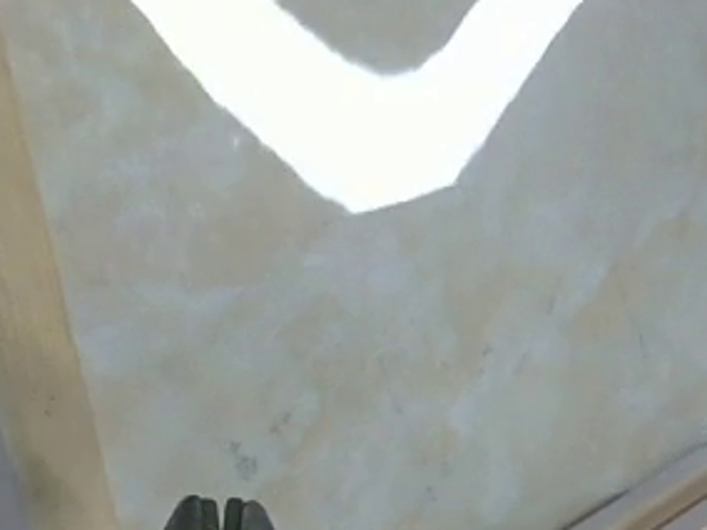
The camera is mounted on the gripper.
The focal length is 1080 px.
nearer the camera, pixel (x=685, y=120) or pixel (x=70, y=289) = pixel (x=70, y=289)
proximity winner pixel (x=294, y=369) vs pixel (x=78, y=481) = pixel (x=78, y=481)
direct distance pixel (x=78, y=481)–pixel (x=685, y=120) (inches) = 7.1
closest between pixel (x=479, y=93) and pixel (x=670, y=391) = pixel (x=479, y=93)
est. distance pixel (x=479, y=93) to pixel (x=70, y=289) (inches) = 3.9
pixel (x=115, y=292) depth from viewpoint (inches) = 7.2
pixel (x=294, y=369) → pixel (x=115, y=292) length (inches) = 1.7
